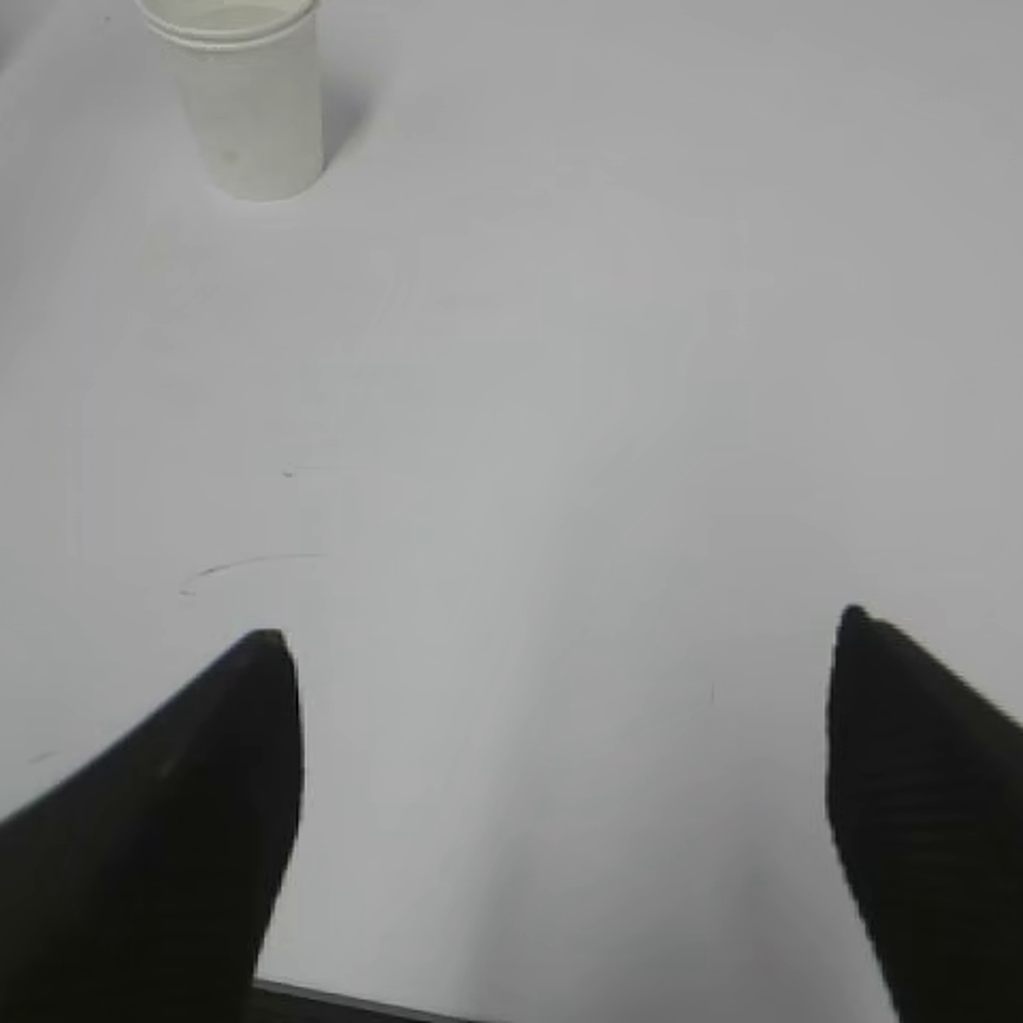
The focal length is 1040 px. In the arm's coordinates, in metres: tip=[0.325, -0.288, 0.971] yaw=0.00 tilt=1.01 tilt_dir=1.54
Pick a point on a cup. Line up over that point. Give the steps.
Cup: pixel (241, 54)
Spot straight below the gripper: (519, 973)
Offset right in the image ≈ -0.114 m
Offset up in the image ≈ 0.324 m
Image right, in the arm's axes = (cos(yaw), sin(yaw)) = (cos(0.00), sin(0.00)) = (1.000, 0.000)
Image up, in the arm's axes = (-sin(yaw), cos(yaw)) = (0.000, 1.000)
Move = offset right · image right + offset up · image up = -0.114 · (1.000, 0.000) + 0.324 · (0.000, 1.000) = (-0.114, 0.324) m
Target = tip + move = (0.325, -0.288) + (-0.114, 0.324) = (0.211, 0.036) m
Length of the move = √((-0.114)² + 0.324²) = 0.343 m
Already lined up (within 0.02 m)? 0.343 ≥ 0.02, so no
